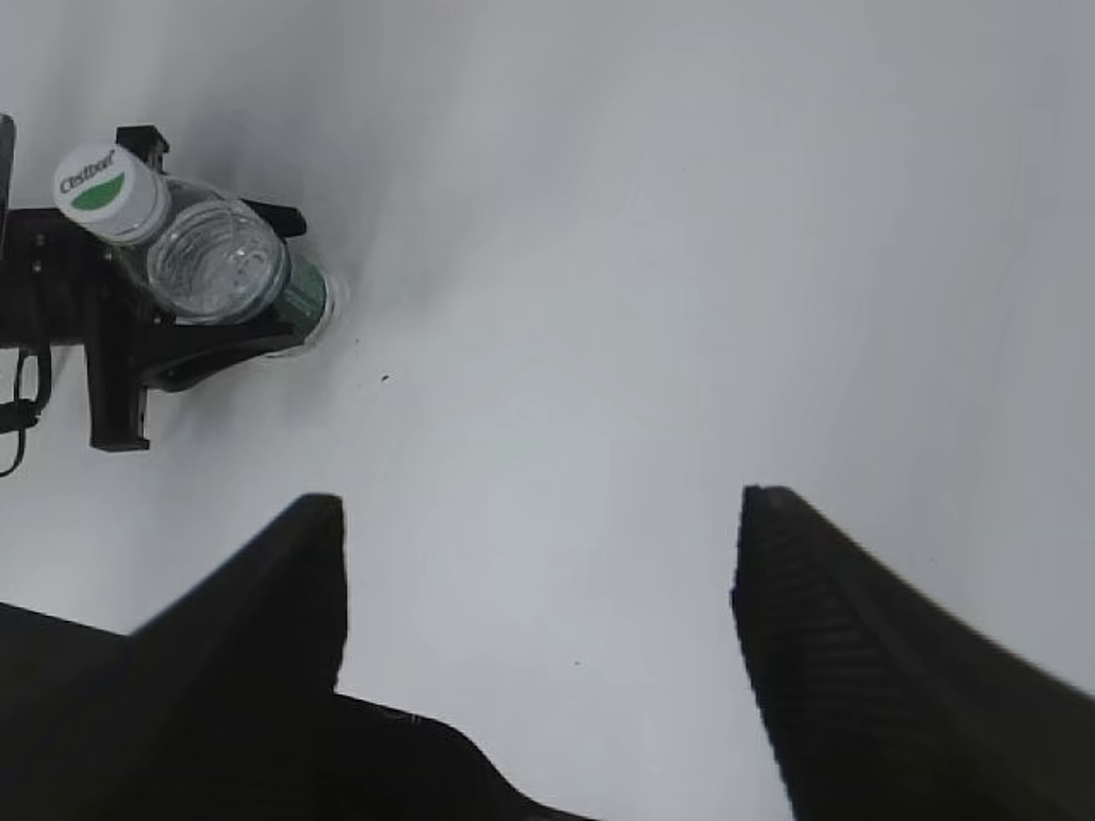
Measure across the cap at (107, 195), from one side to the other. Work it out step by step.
Actual size ≈ 3.1 cm
Edge pixels: (87, 227), (134, 156)
Size in pixels = √((134 − 87)² + (227 − 156)²) = 85 px
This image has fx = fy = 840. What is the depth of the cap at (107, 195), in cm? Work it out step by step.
Depth = focal length × actual size ÷ size in pixels = 840 × 3.1 ÷ 85 = 30.6 cm
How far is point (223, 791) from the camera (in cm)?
7.9
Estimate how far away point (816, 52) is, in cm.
45.5
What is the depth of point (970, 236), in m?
0.427
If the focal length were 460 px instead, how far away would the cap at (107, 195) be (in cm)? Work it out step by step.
Depth = focal length × actual size ÷ size in pixels = 460 × 3.1 ÷ 85 = 16.8 cm
